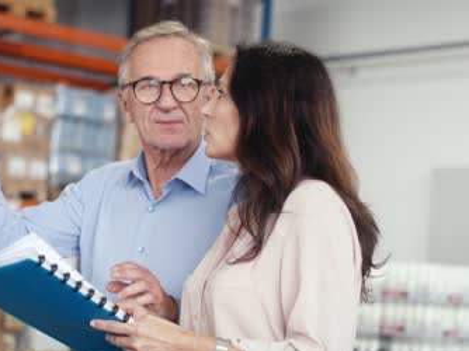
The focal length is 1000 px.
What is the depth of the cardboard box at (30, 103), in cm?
776.2
